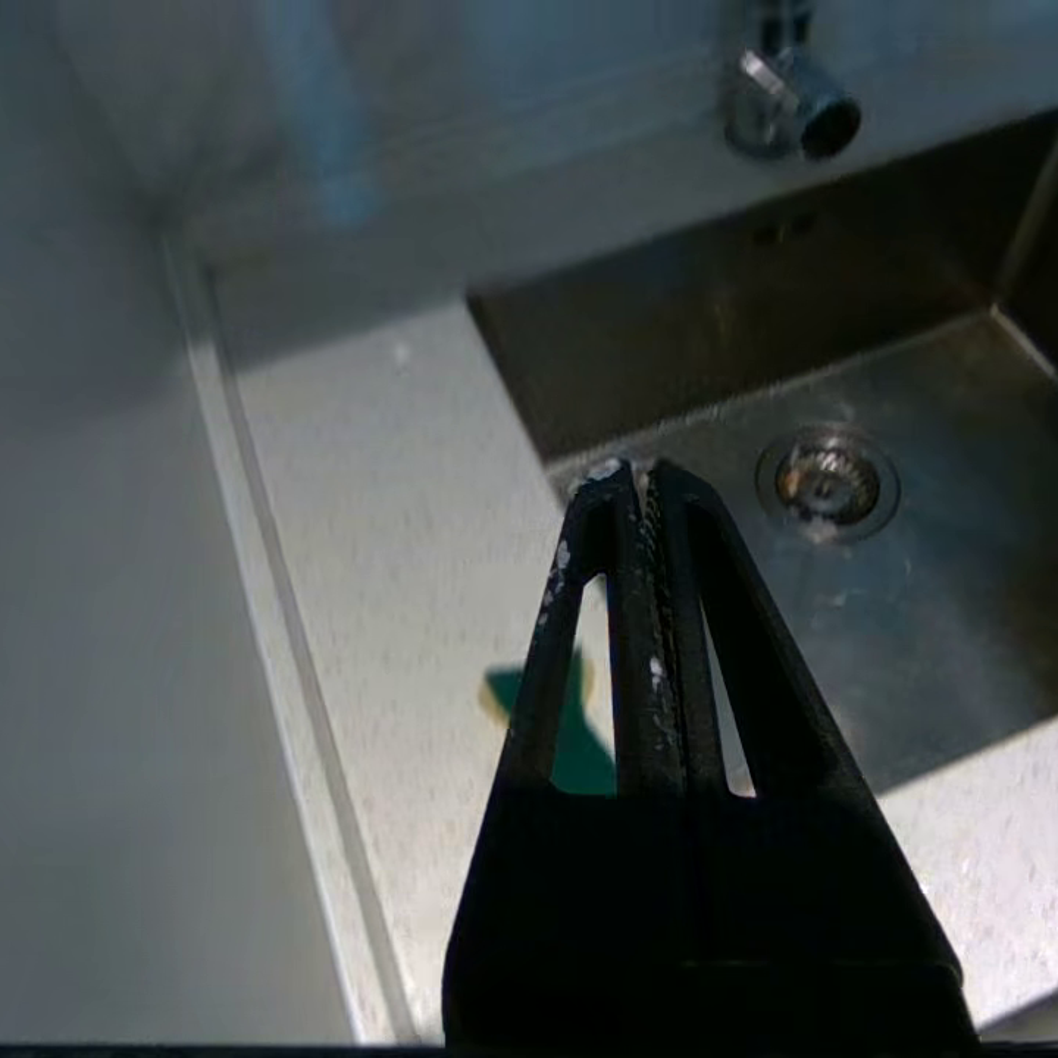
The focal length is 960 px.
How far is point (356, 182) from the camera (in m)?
0.621
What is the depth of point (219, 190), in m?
0.598
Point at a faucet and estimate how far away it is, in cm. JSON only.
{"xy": [789, 108], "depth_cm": 62.9}
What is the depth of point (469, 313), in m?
0.618
